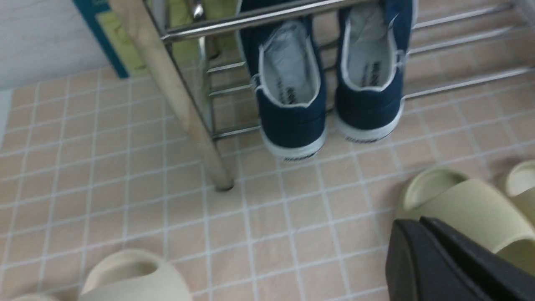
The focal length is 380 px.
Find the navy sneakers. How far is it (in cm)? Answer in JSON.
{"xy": [292, 109], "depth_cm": 32.8}
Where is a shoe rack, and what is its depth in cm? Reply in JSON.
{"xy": [175, 92], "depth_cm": 30.6}
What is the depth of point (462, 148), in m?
0.47
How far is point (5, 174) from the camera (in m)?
0.53
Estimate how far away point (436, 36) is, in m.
0.55
